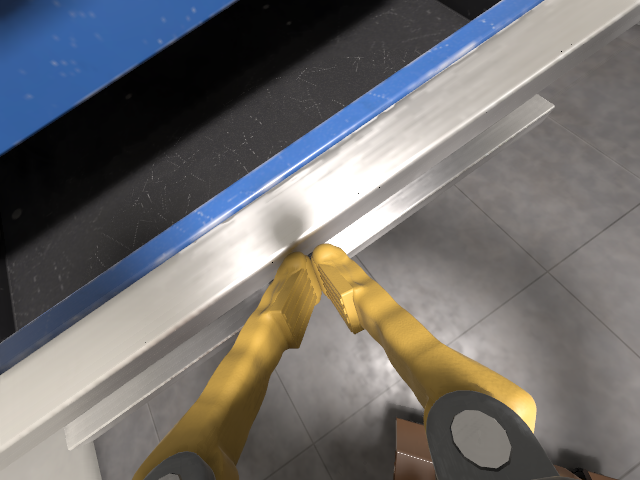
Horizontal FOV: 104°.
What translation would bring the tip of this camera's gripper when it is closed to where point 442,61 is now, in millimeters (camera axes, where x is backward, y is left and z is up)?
(1, -68, 111)

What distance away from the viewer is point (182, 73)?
34.3 cm

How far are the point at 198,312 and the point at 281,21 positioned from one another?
0.400 m

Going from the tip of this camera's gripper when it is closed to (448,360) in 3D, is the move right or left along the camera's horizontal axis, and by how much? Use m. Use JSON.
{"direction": "right", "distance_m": 0.033}

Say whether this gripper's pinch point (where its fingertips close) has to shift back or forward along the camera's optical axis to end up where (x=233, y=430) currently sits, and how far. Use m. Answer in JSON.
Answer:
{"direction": "back", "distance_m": 0.064}

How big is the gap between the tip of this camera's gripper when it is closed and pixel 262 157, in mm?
188

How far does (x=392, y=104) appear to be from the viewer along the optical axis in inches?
5.26

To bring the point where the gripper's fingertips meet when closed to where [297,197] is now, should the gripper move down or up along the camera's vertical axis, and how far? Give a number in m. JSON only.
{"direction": "up", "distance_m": 0.037}

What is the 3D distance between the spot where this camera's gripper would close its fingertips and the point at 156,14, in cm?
18.9

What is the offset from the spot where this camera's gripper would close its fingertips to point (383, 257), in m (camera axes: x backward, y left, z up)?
(-0.654, -0.203, -0.040)

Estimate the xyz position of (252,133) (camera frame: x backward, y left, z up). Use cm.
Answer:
(-28.9, 7.8, 12.3)

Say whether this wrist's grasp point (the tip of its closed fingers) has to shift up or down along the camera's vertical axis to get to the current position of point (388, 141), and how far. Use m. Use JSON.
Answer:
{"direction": "up", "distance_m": 0.066}

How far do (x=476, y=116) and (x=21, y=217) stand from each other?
0.492 meters

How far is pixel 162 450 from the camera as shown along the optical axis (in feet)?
0.205

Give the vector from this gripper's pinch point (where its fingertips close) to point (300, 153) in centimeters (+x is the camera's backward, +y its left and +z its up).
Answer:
(0.4, 0.8, 6.1)

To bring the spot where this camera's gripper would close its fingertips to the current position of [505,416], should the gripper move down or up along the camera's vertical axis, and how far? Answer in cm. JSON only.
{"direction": "down", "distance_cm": 1.7}

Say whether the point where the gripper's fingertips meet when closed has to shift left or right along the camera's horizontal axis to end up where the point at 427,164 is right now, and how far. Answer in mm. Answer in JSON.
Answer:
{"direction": "right", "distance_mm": 60}

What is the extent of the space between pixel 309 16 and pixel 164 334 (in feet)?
1.345

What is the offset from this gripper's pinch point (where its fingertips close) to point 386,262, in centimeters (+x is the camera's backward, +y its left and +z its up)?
(-64.7, -21.1, -5.5)

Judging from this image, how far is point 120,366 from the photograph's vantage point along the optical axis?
117 mm
